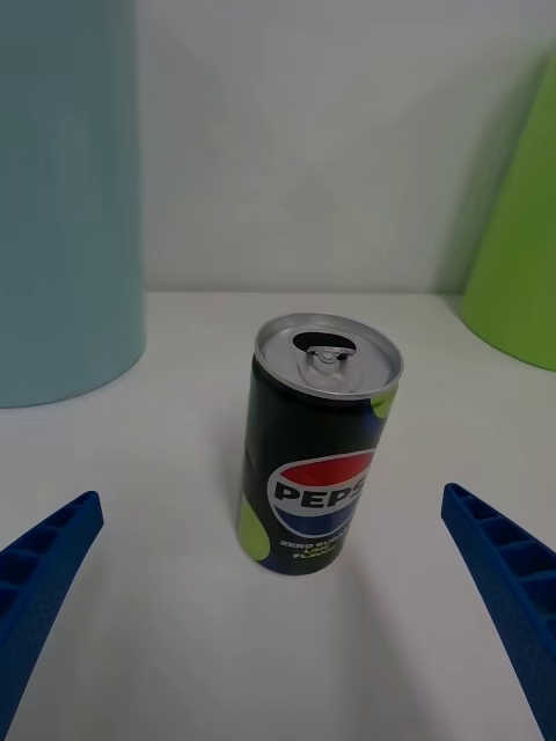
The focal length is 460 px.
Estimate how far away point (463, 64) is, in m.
0.350
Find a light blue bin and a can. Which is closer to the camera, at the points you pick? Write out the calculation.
Light blue bin: at (72, 281), depth ≈ 24.4 cm
Can: at (319, 405), depth ≈ 14.1 cm
Compare the depths: 14.1 < 24.4
Answer: can
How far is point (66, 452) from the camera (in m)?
0.247
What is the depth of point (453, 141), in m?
0.385
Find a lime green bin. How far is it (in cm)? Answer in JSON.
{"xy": [510, 294], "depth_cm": 37.1}
